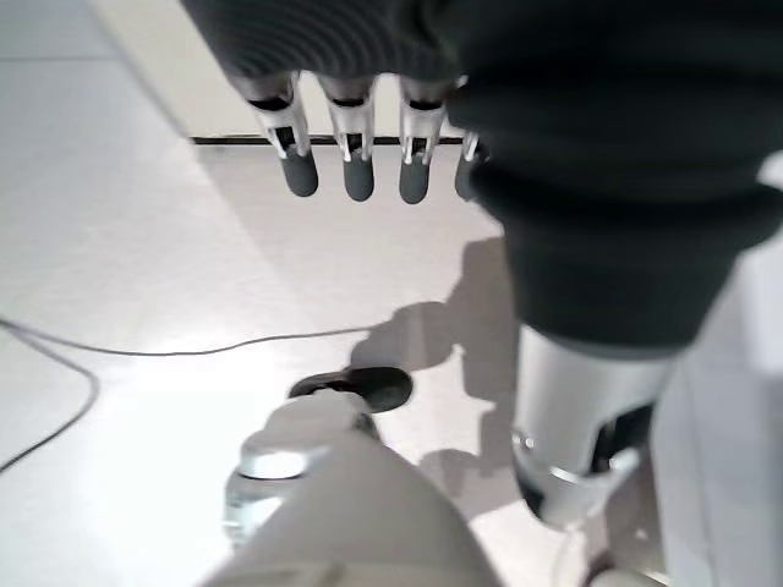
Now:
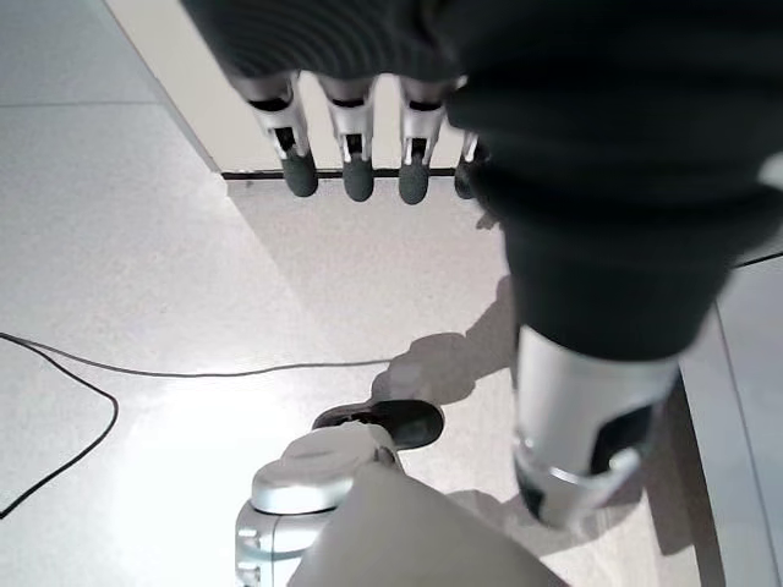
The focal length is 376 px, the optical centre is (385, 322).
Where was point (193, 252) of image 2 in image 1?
[161, 221]
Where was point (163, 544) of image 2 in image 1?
[144, 511]
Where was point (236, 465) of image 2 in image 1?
[215, 433]
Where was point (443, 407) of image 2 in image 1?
[415, 373]
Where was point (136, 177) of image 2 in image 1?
[95, 141]
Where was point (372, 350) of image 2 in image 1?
[347, 320]
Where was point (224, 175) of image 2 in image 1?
[193, 140]
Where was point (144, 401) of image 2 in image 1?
[117, 377]
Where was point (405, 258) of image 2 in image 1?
[380, 229]
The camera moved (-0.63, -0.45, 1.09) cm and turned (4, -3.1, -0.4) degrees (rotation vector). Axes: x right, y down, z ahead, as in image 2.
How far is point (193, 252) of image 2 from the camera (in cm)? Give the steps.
In image 1: (161, 221)
Lens distortion: small
Without the rotation = (161, 221) rotated by (-4, 3.1, 0.4) degrees = (192, 250)
Shift in y = 250 − 252 = -2 px, too small to triangulate
Estimated depth ≈ 63.5 cm
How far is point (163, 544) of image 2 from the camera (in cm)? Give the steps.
In image 1: (144, 511)
Lens distortion: small
Without the rotation = (144, 511) rotated by (-4, 3.1, 0.4) degrees = (162, 536)
Shift in y = 536 − 544 = -8 px, too small to triangulate
Estimated depth ≈ 54.2 cm
